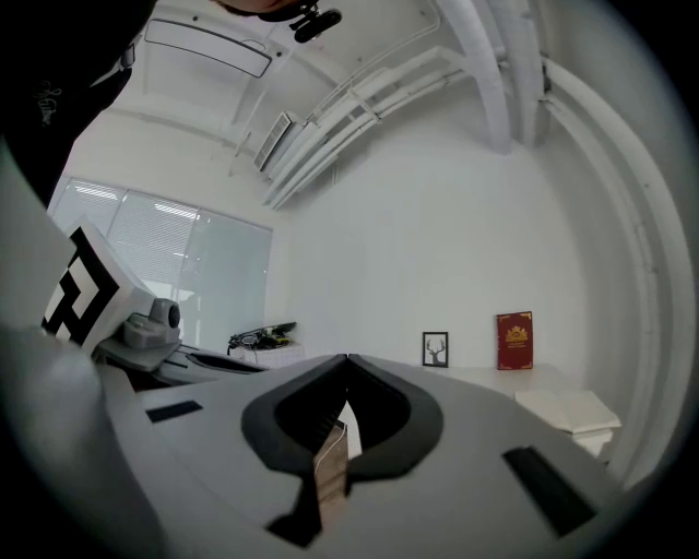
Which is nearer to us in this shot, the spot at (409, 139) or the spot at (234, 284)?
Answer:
spot at (409, 139)
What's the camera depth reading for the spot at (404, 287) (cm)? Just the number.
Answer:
102.3
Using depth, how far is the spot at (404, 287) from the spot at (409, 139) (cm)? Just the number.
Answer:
126.3
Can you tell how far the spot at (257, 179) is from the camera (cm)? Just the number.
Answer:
192.5
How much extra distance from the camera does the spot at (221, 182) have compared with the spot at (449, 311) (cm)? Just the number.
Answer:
76.7
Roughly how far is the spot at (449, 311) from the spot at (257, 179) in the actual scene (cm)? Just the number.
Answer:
263.2
